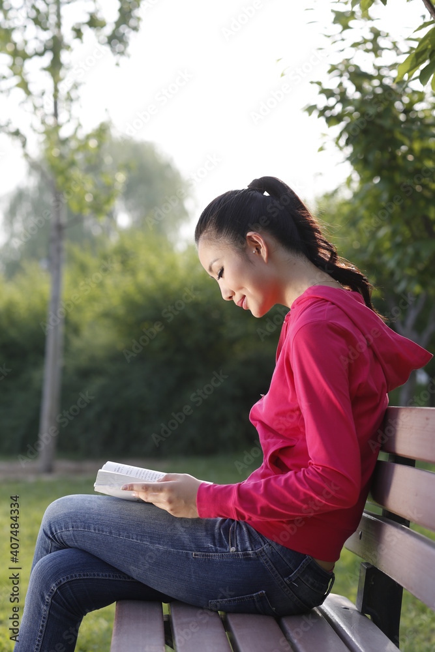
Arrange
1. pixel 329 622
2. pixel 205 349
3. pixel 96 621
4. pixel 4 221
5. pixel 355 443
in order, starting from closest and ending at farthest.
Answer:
pixel 355 443
pixel 329 622
pixel 96 621
pixel 205 349
pixel 4 221

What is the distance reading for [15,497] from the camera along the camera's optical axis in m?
2.70

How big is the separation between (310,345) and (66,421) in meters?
8.07

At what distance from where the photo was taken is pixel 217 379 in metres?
8.73

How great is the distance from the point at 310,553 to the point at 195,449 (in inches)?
281

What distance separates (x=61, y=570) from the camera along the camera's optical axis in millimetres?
1525

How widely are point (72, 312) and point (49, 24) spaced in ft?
17.7

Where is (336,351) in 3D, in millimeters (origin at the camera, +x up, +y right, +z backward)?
(-55, 254, -1354)

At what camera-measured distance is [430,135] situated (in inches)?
137

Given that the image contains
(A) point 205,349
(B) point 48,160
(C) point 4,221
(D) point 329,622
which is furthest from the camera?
(C) point 4,221

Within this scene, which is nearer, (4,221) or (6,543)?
(6,543)

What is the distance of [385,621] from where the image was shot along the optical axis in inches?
65.7

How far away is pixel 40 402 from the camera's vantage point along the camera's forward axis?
930 centimetres

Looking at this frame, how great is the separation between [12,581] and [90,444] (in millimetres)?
5697

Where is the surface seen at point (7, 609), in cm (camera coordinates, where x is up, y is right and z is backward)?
(-138, -102, -307)

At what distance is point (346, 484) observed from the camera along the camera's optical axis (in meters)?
1.32

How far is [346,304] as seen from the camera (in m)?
1.47

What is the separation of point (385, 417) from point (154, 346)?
759 centimetres

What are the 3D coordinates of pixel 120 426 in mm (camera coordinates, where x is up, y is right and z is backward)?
(-1366, -1317, -8625)

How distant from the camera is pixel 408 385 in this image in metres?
9.74

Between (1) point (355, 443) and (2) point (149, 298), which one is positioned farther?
(2) point (149, 298)

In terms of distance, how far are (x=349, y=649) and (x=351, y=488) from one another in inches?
15.5

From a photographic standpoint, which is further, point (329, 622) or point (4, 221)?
point (4, 221)
